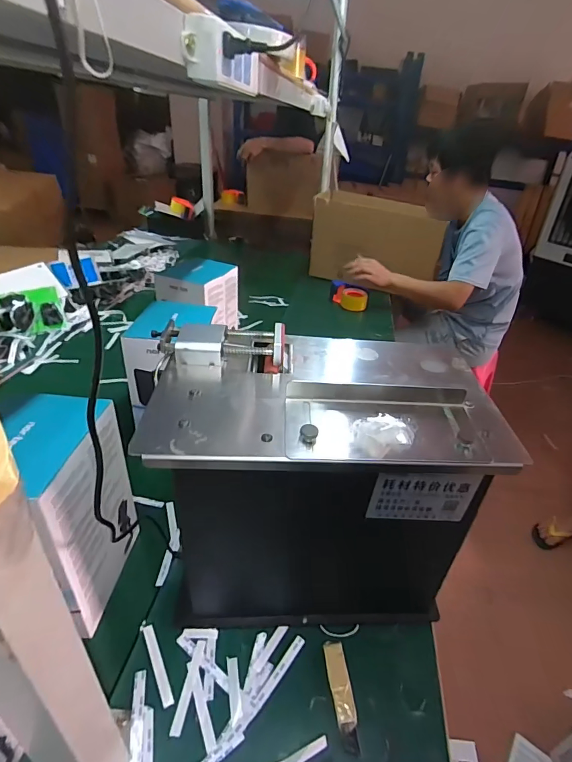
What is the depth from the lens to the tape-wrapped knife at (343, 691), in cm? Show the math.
Opposite edges: (330, 641), (355, 756)
Physical size parallel to the image plane: about 12.8 cm
Size in pixels = sqrt((355 - 330)^2 + (756 - 641)^2) = 118 px
Focal length: about 410 px
Distance from the camera = focal length * physical size / size in pixels = 410 * 12.8 / 118 = 44.5 cm
